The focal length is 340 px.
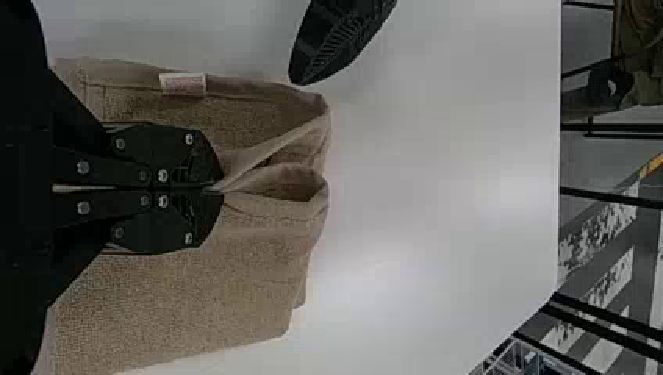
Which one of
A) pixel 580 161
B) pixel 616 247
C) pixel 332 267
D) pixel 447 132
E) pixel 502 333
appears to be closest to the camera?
pixel 332 267

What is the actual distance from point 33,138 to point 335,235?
0.913 ft

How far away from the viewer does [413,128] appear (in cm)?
38.9

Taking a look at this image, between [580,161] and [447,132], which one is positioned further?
[580,161]

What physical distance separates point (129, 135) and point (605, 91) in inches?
72.98

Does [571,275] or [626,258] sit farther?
[626,258]

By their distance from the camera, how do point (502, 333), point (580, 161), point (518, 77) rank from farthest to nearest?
point (580, 161), point (502, 333), point (518, 77)

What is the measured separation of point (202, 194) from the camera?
0.183 metres

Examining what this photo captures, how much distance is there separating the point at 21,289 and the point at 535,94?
612 millimetres

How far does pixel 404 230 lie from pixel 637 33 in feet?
5.928

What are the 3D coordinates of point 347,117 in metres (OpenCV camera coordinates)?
(0.011, -0.068, 0.338)

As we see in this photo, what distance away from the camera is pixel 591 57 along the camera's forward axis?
2338 mm

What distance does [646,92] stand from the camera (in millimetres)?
1545

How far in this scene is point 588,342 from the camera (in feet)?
10.782

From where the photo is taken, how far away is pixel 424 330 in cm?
45.5

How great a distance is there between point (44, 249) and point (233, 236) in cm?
15.2

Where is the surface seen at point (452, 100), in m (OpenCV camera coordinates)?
(0.144, -0.106, 0.420)

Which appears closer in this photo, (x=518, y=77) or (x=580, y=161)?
(x=518, y=77)

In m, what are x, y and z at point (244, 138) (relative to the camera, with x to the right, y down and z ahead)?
(-0.072, -0.037, 0.265)

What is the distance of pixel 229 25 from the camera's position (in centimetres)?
26.5

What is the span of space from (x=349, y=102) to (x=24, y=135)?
0.275m

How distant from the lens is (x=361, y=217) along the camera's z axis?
1.199 ft

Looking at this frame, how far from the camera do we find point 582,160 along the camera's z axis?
259.8 centimetres
